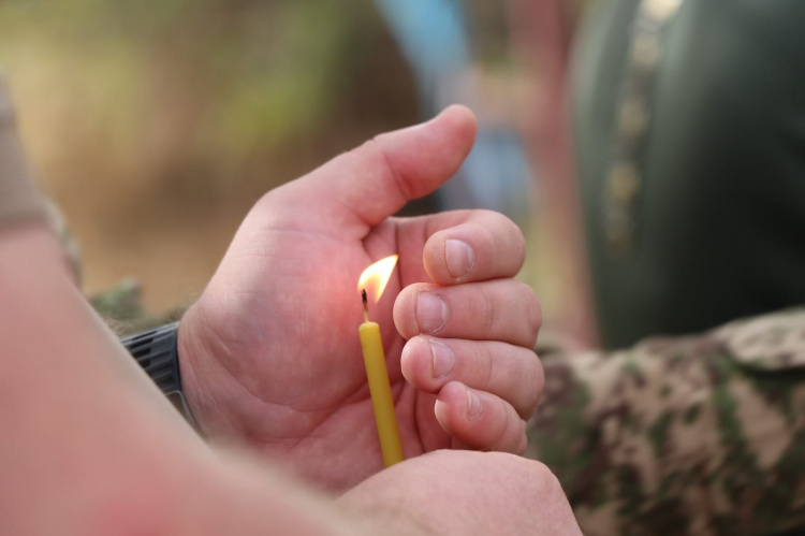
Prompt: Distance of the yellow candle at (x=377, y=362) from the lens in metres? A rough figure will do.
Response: Measured from the camera, the yellow candle at (x=377, y=362) is 0.35 m away.

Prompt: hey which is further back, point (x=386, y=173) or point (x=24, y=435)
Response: Between point (x=386, y=173) and point (x=24, y=435), the object deeper in the scene is point (x=386, y=173).

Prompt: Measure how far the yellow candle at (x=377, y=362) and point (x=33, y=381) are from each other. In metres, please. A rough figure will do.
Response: A straight line from the yellow candle at (x=377, y=362) to point (x=33, y=381) would be 0.13 m long.

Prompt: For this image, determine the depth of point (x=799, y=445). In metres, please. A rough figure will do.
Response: The estimated depth of point (x=799, y=445) from the camera is 0.47 m.

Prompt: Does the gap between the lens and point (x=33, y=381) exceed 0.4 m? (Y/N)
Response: N

